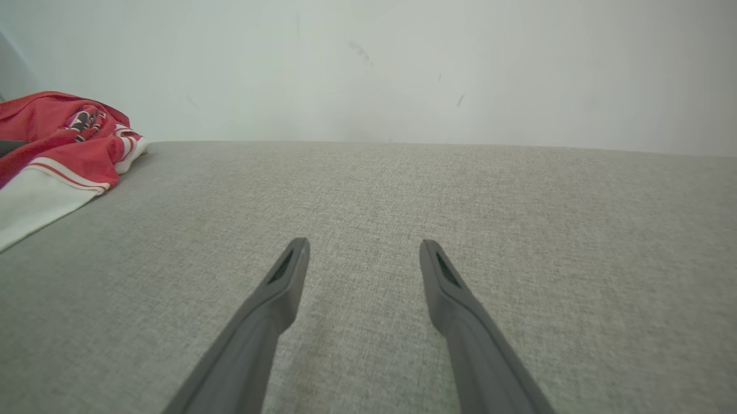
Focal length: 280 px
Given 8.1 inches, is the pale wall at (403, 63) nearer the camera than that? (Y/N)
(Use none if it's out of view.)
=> N
